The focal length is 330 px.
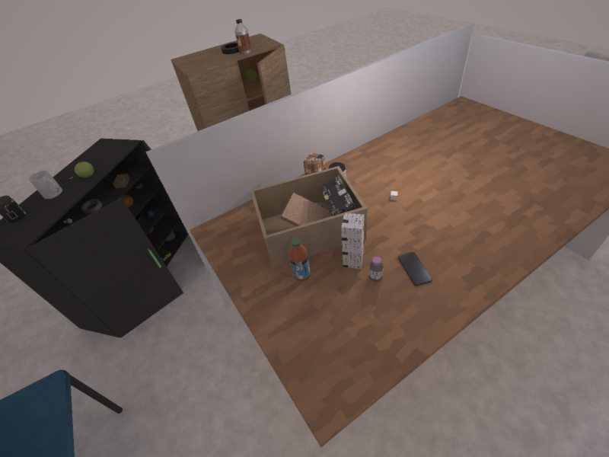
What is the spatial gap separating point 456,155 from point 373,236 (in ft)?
2.323

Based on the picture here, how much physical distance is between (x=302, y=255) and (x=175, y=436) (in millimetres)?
1103

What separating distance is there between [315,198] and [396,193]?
36.8 centimetres

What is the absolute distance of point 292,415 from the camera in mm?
1544

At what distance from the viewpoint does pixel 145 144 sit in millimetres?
1896

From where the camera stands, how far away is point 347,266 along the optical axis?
1.281 m

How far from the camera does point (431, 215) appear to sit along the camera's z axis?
4.693 feet

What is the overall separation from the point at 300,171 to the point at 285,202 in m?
0.331

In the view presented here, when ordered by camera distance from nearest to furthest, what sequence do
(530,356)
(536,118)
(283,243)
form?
(283,243) → (530,356) → (536,118)

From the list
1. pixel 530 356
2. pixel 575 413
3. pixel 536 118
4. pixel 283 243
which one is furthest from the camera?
pixel 536 118

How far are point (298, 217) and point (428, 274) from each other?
0.541 m

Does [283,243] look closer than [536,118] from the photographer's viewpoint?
Yes

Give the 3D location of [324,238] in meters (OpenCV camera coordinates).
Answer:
(0.078, 0.040, 1.302)

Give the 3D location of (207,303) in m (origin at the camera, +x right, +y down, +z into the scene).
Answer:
(-0.589, 0.455, 2.030)

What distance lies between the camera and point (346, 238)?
3.832 feet

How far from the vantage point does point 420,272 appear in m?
1.224

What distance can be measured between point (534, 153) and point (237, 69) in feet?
5.122

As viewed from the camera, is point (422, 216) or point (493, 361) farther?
point (493, 361)

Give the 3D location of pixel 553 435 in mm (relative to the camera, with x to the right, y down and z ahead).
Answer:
(1025, 852, 1381)

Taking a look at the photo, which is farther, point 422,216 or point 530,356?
point 530,356

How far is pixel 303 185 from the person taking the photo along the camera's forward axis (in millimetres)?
1465

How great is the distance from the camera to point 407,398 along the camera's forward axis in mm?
1538

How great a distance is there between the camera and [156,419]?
160.0 cm
